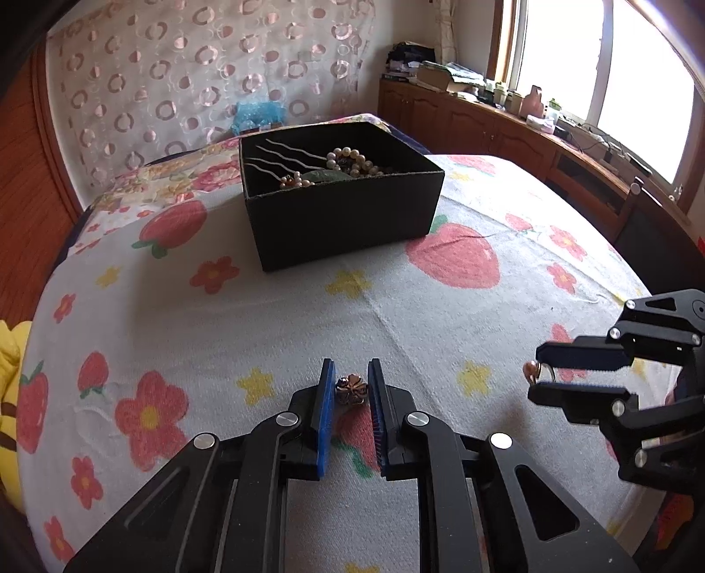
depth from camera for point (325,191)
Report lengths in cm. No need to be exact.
14 cm
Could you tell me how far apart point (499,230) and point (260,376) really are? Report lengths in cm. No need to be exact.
23 cm
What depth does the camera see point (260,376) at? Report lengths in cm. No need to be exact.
13 cm
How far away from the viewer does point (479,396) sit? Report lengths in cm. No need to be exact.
13 cm
